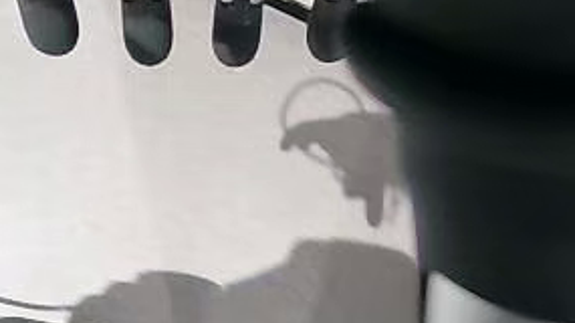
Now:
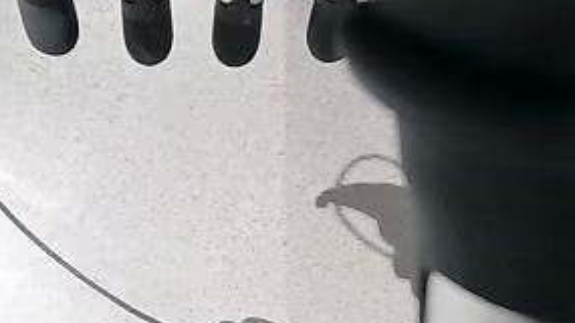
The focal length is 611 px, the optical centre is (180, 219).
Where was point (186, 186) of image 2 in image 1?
[29, 159]
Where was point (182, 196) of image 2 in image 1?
[27, 170]
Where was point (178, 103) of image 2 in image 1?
[0, 74]
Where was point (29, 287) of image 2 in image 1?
out of view
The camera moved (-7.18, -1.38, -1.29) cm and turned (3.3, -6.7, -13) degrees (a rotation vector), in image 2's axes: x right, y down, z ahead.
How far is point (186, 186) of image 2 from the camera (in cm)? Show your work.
Same point in image 1: (29, 159)
Lens distortion: small
Without the rotation = (29, 159) rotated by (-3.3, 6.7, 13) degrees = (116, 171)
Disparity in x = 116 − 186 = -70 px
Pixels from centre = 116 − 180 = -64 px
Depth = (focal length × move right − pixels from centre × move ahead) ÷ disparity = (611 × (-7.18) − (-64) × (-1.29)) ÷ (-70) = (-4386.98 − 82.56) ÷ (-70) = -4469.54 ÷ (-70) = 63.9 cm
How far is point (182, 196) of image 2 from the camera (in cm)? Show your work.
Same point in image 1: (27, 170)
Lens distortion: small
Without the rotation = (27, 170) rotated by (-3.3, 6.7, 13) degrees = (112, 181)
Disparity in x = 112 − 182 = -70 px
Pixels from centre = 112 − 180 = -68 px
Depth = (focal length × move right − pixels from centre × move ahead) ÷ disparity = (611 × (-7.18) − (-68) × (-1.29)) ÷ (-70) = (-4386.98 − 87.72) ÷ (-70) = -4474.7 ÷ (-70) = 63.9 cm
